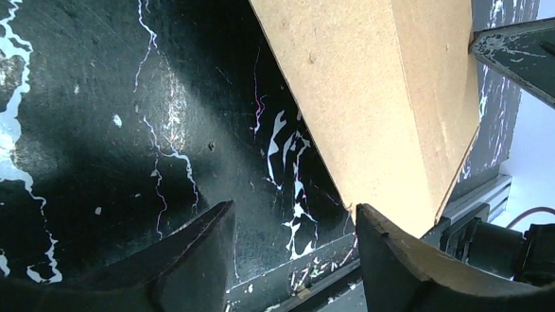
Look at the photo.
What side-to-side motion aligns the claw with the paper box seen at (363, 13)?
[1] 2.5 cm to the right
[2] 2.5 cm to the left
Answer: [1]
remaining end effector advance to the paper box?
[1] 7.4 cm
[2] 12.5 cm
[3] 4.4 cm
Answer: [3]
